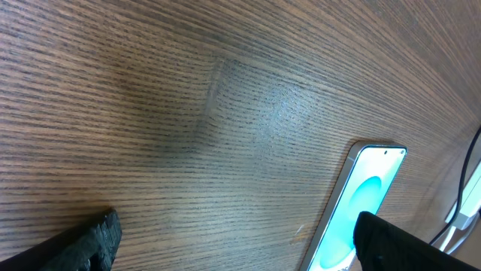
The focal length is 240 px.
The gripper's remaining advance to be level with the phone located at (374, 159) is 3 inches.
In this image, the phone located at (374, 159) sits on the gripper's right.
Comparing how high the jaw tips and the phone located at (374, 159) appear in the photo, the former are lower.
